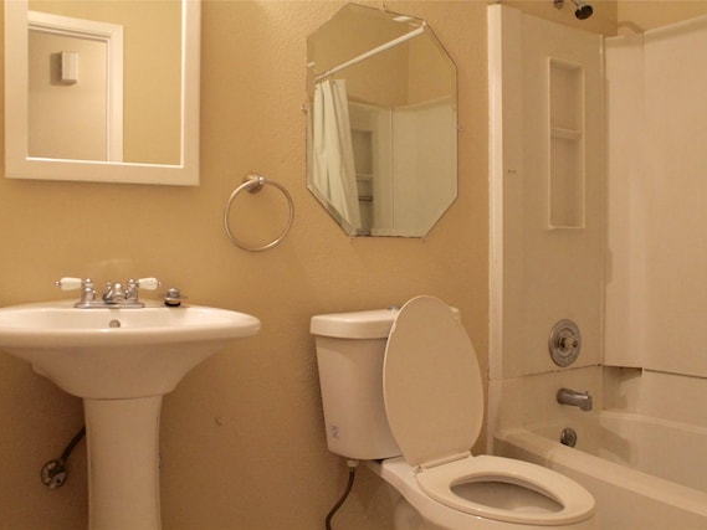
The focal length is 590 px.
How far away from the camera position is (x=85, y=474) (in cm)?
143

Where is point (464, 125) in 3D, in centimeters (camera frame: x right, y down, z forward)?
(38, -48, 202)

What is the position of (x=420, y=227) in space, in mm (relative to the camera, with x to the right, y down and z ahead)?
(218, -121, 1918)

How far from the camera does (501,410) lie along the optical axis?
2013mm

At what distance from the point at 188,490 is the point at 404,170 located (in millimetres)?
1131

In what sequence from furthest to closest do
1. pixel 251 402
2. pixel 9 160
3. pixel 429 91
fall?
pixel 429 91
pixel 251 402
pixel 9 160

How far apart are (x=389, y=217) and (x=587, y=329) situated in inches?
37.5

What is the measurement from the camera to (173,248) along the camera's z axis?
5.01 ft

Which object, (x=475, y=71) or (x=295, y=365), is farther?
(x=475, y=71)

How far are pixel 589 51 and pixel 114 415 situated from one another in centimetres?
208

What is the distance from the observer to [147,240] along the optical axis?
1501mm

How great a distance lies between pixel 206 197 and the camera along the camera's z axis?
5.16 feet

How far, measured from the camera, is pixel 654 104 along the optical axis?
7.27 feet

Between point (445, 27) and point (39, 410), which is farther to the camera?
point (445, 27)

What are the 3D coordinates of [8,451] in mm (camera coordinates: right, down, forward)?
(-786, 424, 1371)

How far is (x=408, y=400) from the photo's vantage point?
1.56m

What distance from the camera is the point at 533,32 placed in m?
2.12

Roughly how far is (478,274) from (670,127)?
0.93 meters

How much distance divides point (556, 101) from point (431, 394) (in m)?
1.27

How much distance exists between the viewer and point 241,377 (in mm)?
1616

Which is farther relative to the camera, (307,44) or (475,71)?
(475,71)

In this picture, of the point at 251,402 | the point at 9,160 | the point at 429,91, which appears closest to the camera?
the point at 9,160

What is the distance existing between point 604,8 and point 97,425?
2343mm
